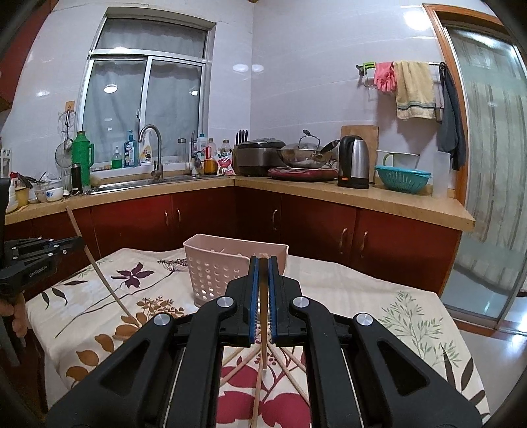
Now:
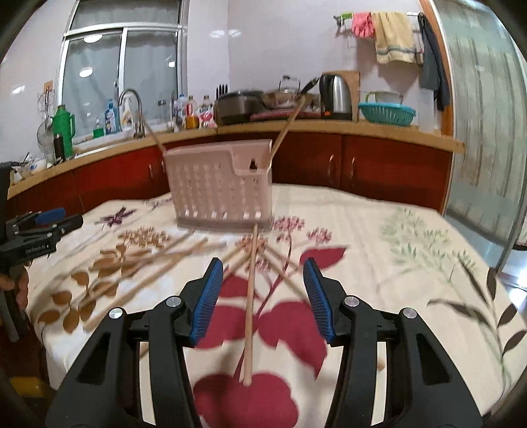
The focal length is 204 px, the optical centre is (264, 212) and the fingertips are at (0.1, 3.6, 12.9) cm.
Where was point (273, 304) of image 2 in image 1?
[275, 394]
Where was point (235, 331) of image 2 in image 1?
[244, 412]
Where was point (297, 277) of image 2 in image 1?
[297, 373]
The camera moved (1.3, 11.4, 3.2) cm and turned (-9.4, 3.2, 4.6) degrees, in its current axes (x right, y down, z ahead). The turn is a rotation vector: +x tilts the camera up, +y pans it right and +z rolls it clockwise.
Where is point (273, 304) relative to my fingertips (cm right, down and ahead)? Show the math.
Match in image 1: (275, 394)
Lens distortion: too large to triangulate
Depth ~ 20.0 cm
Right of the camera ~ 0.9 cm
Down from the camera ~ 9.8 cm
From the fingertips = (right, down, depth) - fingertips = (0.9, 9.8, 20.0) - (0.1, 3.6, 12.9) = (0.8, 6.2, 7.1) cm
Between the fingers? no
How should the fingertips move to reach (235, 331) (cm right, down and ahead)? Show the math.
Match in image 1: (244, 412)
Lens distortion: too large to triangulate
Depth ~ 17.0 cm
Right of the camera ~ -2.7 cm
Down from the camera ~ 11.4 cm
From the fingertips = (right, down, depth) - fingertips = (-2.7, 11.4, 17.0) - (0.1, 3.6, 12.9) = (-2.8, 7.8, 4.1) cm
Between the fingers? no
